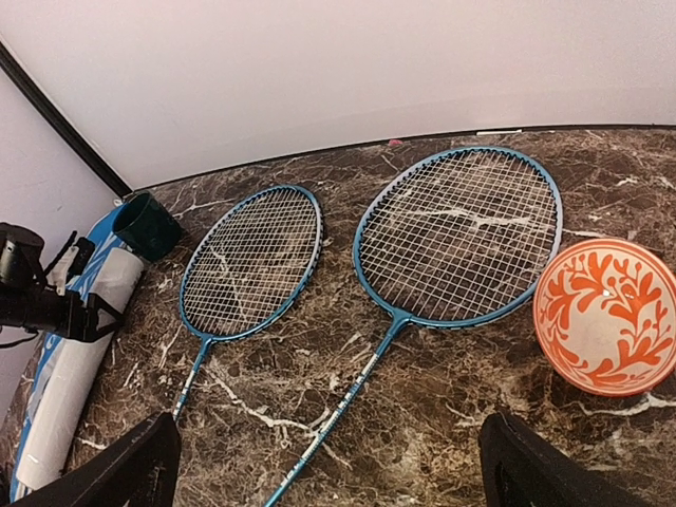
Q: Along the optical axis, what's the offset from the point at (x=425, y=283) to the point at (x=171, y=69)? Roughly is fine.
A: Along the viewing axis, the point at (x=171, y=69) lies beyond the point at (x=425, y=283) by 19 centimeters.
Q: Which object, the point at (x=258, y=77) or the point at (x=504, y=139), has more distance to the camera?
A: Measured from the camera, the farther of the point at (x=258, y=77) and the point at (x=504, y=139) is the point at (x=258, y=77).
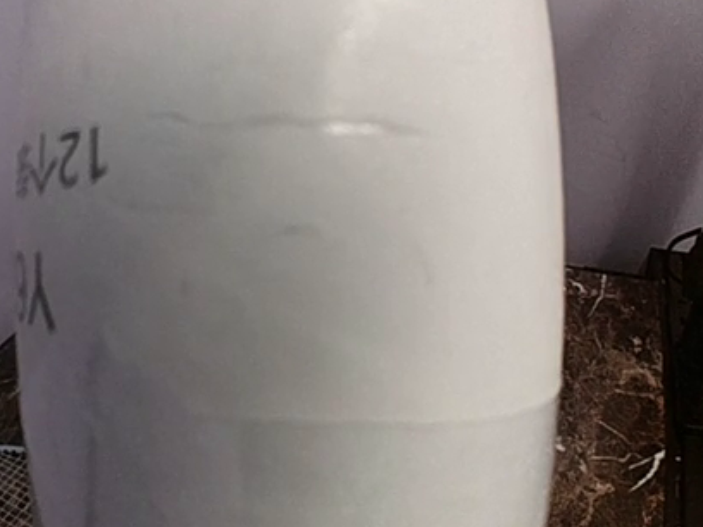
Q: Along the optical axis, what's the offset from the point at (x=433, y=80) to the point at (x=669, y=49)? Roughly is fine.
A: Along the viewing axis, the point at (x=669, y=49) lies beyond the point at (x=433, y=80) by 56 centimeters.
Q: Which object, the point at (x=569, y=288) or the point at (x=369, y=386), has more distance to the camera?
A: Measured from the camera, the farther of the point at (x=569, y=288) and the point at (x=369, y=386) is the point at (x=569, y=288).
